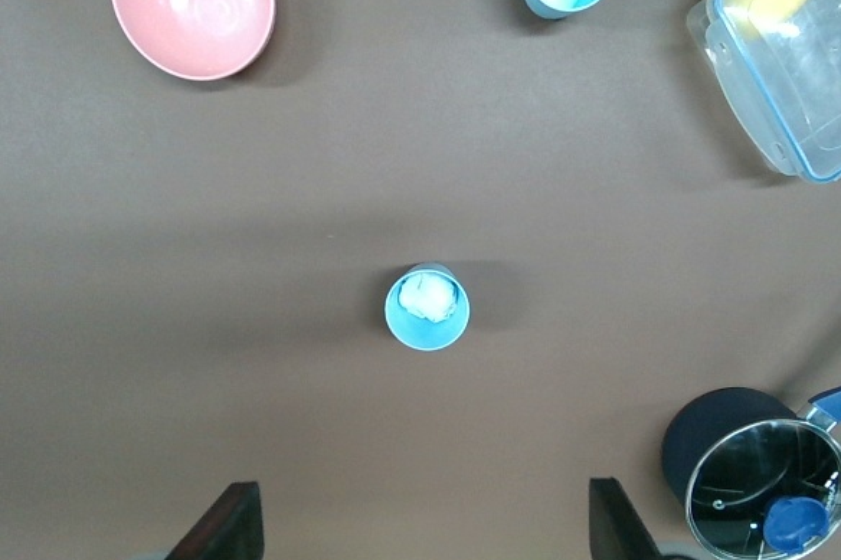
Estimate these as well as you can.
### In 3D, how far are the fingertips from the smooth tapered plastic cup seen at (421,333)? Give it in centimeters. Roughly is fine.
Roughly 39 cm.

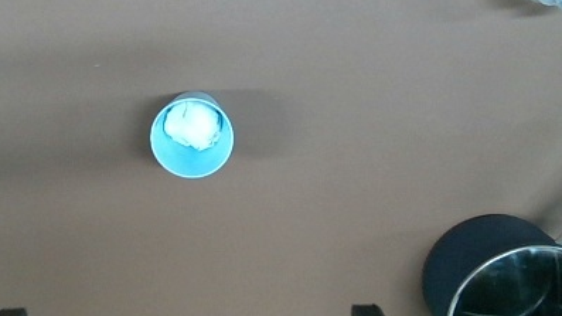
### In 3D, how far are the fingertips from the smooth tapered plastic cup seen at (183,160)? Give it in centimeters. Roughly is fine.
Roughly 39 cm.

